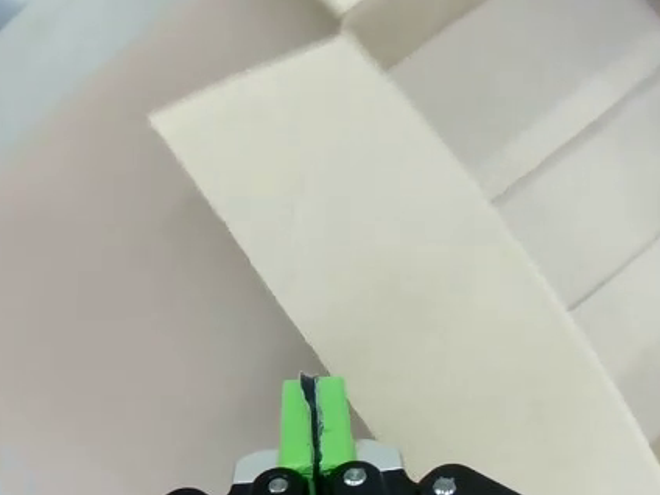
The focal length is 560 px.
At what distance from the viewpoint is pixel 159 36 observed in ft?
1.45

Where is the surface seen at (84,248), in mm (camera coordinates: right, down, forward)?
(-202, 0, 435)

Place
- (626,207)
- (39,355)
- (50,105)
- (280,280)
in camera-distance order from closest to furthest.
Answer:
(280,280), (626,207), (39,355), (50,105)

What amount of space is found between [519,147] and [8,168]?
435 mm

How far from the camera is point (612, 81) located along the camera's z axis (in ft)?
1.27

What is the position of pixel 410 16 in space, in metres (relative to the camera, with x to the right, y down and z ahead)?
(0.056, -0.155, 0.356)

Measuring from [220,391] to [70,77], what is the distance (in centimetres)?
137.7

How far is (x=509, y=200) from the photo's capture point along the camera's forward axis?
0.39 metres

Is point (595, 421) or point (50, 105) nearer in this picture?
point (595, 421)

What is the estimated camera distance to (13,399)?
43.6 cm

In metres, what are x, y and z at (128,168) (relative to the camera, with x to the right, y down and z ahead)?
(-0.163, -0.065, 0.435)

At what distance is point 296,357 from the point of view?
40.4 cm

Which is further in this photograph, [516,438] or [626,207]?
[626,207]

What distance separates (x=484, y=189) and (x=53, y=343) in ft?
1.21

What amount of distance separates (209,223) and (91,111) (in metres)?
0.15

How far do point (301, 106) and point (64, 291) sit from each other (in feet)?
0.92

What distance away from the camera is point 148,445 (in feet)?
1.36

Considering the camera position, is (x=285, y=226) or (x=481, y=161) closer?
(x=285, y=226)

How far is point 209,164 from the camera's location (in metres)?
0.25

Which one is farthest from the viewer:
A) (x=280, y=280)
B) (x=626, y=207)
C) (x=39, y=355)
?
(x=39, y=355)

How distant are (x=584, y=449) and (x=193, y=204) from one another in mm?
320

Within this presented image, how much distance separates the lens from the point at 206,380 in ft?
1.35

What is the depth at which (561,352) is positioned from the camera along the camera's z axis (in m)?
0.28
